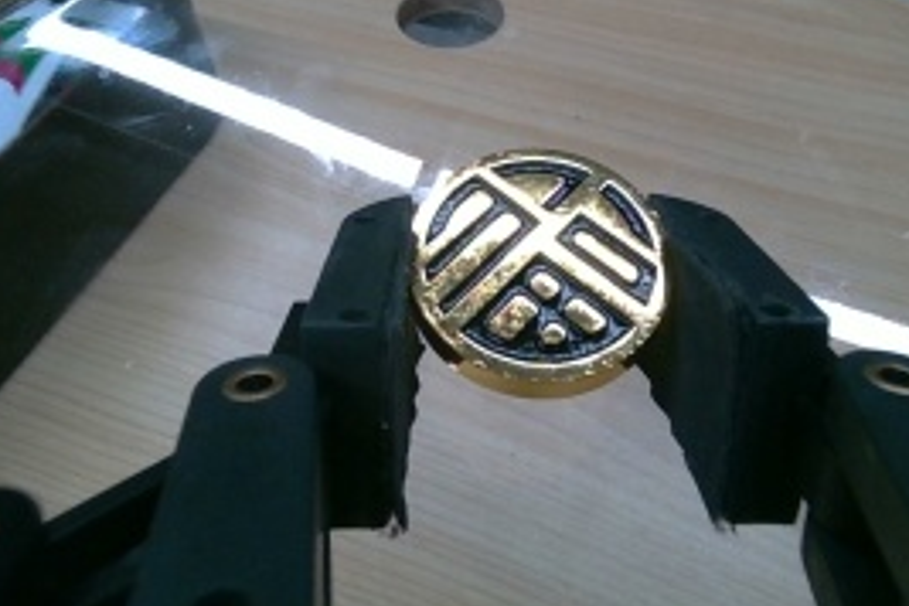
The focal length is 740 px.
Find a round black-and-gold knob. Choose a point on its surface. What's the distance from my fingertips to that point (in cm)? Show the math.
Where the fingertips would meet: at (523, 243), depth ~ 11.2 cm
Round black-and-gold knob: at (539, 274), depth ~ 8.8 cm
Ahead = object depth - fingertip depth = 8.8 - 11.2 = -2.4 cm
Right of the fingertips ~ 0.0 cm
Down from the fingertips ~ 0.2 cm
Straight-line distance = sqrt(ahead**2 + right**2 + down**2) = sqrt((-2.4)**2 + 0.0**2 + 0.2**2) = 2.4 cm
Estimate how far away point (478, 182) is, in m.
0.095
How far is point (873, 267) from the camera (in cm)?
25.3
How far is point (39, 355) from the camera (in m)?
0.235
